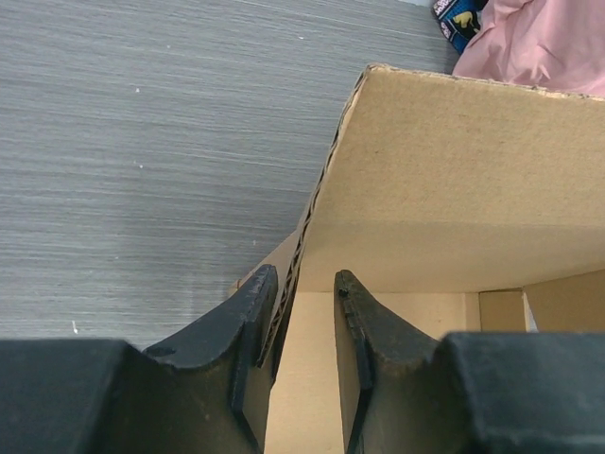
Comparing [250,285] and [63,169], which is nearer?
[250,285]

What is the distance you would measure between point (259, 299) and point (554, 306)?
0.314 metres

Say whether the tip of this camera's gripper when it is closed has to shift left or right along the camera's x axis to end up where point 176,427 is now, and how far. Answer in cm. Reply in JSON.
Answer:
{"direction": "left", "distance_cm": 1.7}

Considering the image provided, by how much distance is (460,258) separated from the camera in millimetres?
236

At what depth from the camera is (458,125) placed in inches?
4.17

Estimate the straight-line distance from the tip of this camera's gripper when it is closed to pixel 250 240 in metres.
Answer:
0.233

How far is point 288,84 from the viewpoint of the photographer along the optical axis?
41.3 cm

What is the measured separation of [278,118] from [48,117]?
0.202 m

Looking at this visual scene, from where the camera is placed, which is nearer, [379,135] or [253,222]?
[379,135]

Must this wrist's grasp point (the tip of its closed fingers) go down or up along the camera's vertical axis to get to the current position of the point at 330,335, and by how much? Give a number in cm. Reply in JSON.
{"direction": "down", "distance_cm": 7.9}

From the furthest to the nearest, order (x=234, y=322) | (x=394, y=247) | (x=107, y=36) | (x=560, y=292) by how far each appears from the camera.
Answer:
(x=107, y=36), (x=560, y=292), (x=394, y=247), (x=234, y=322)

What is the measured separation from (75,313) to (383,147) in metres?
0.316

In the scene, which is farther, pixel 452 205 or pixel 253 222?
pixel 253 222

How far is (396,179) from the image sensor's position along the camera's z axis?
0.130 m

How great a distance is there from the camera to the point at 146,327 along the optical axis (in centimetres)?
34.3

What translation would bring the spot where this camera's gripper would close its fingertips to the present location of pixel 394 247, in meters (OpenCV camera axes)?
(0.046, -0.009, 0.054)

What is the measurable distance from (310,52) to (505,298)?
12.33 inches

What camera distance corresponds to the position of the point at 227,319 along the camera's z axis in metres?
0.096

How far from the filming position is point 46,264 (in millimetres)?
334

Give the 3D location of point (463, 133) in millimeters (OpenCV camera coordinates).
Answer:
(44, -25, 109)

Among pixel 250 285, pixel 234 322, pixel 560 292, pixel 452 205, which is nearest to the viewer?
pixel 234 322

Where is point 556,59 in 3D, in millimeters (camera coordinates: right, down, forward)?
(233, -154, 367)

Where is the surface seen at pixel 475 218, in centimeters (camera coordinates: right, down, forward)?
(7.0, -0.4, 16.4)

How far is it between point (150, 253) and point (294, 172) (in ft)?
0.497

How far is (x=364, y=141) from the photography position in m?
0.111

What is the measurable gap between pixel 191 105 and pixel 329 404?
30.0 cm

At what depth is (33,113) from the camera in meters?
0.352
